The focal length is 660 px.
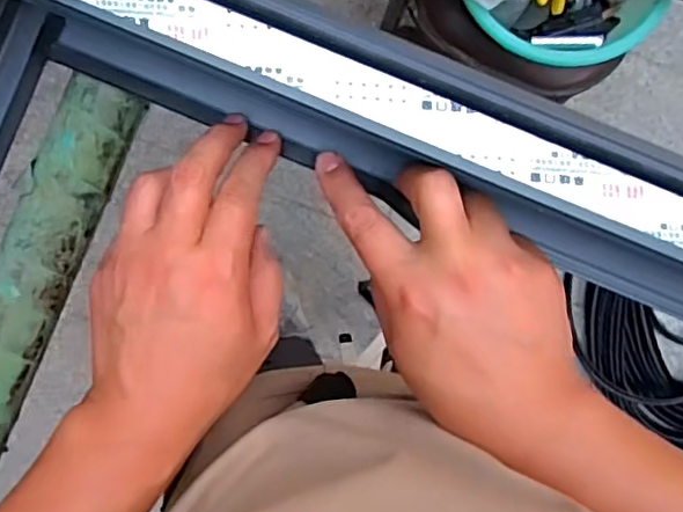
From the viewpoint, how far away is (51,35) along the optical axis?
384mm

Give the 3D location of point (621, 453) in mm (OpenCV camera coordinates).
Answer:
(142, 99, 352)

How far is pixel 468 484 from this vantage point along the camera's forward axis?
1.049ft

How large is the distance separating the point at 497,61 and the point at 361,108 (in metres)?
0.81

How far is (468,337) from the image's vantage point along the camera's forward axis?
342 mm

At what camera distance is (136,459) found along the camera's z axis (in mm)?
340

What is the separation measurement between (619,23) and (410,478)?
2.848 ft

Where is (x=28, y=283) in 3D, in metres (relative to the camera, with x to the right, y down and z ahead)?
(-0.191, 0.016, 0.404)

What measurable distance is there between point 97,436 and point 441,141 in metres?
0.23

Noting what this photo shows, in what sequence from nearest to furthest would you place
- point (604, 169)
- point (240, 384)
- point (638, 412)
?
1. point (604, 169)
2. point (240, 384)
3. point (638, 412)

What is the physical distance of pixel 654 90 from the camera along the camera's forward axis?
1482 mm

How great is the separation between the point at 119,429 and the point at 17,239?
0.464 ft

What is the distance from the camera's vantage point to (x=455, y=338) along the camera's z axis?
34.2 cm

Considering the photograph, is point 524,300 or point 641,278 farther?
point 641,278

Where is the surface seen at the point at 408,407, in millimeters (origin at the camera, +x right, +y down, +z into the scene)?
(37, 85, 387)

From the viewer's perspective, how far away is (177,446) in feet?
1.15

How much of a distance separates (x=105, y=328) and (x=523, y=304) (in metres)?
0.22

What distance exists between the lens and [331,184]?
1.223 feet

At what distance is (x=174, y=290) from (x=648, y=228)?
0.24 m

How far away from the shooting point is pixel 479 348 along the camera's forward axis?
0.34 m

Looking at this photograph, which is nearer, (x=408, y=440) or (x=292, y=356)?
(x=408, y=440)

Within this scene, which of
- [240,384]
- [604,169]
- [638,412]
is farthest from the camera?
[638,412]

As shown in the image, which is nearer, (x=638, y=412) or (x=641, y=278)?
(x=641, y=278)
